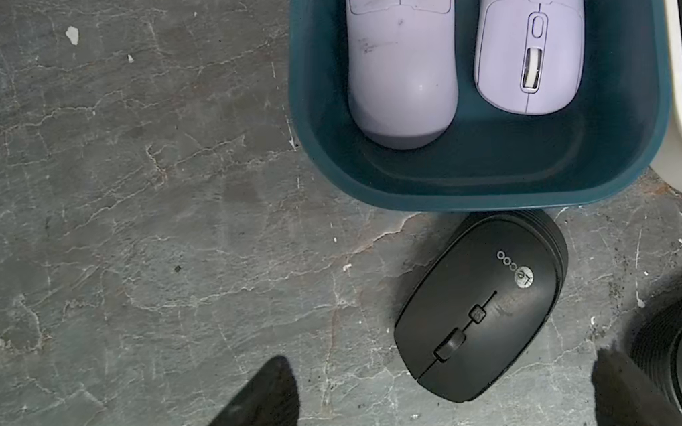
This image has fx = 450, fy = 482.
Is the spot at pixel [485, 180] nearer than 100 mm to the camera or not?
=> no
Determine the distance from the spot at pixel [485, 180] to the spot at pixel [33, 19]. I need it in mm.
=> approximately 264 mm
Quick one: depth of the spot at pixel [630, 90], in mm?
=> approximately 186 mm
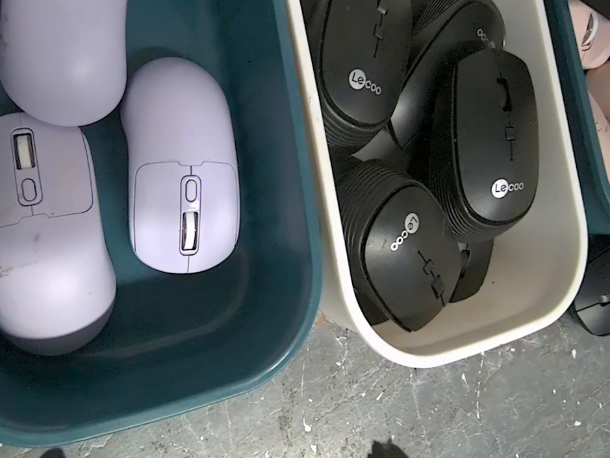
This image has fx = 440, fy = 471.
Is the spot at pixel [146, 22] nearer than 120 mm to the camera or not?
=> no
Determine the distance from the spot at pixel [313, 317] to the spot at pixel [204, 110]. I need it in mm.
=> approximately 108 mm
Quick one: depth of the spot at pixel [583, 178], in mm?
=> approximately 305 mm
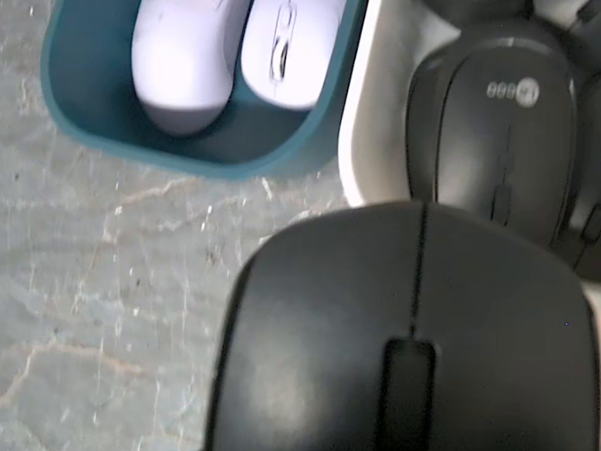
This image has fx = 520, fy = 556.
Is the spot at pixel [415, 166] nearer than 100 mm to the camera or not?
=> no
Determine the distance from the spot at pixel [261, 309] to the spot at pixel [303, 205]. I need it in mm.
=> approximately 220 mm
Quick one: depth of the spot at pixel [464, 335], in mm?
=> approximately 67 mm
